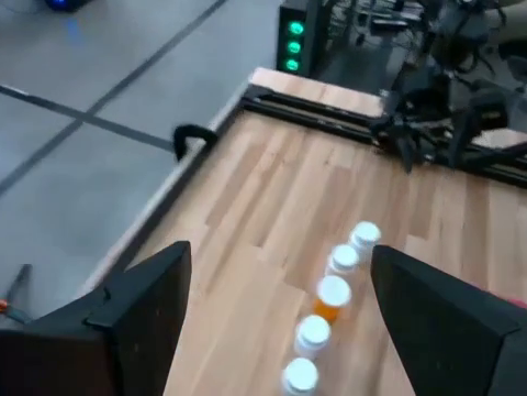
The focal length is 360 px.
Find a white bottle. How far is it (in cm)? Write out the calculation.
Location: (312, 339)
Opposite edges: (297, 329), (325, 344)
Apparent span = sqrt((325 - 297)^2 + (344 - 329)^2) = 32 px
Physical span ≈ 3.8 cm
Depth = focal length * physical span / apparent span = 360 * 3.8 / 32 = 42.8 cm
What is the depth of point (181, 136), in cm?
73.7
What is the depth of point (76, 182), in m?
1.852
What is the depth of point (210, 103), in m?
2.326
